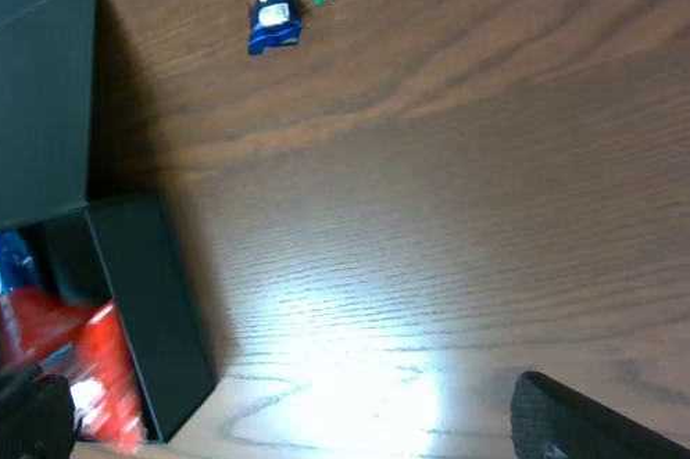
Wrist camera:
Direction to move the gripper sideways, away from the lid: right.
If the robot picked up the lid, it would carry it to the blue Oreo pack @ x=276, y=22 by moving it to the right in the frame.
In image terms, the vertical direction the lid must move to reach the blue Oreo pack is up.
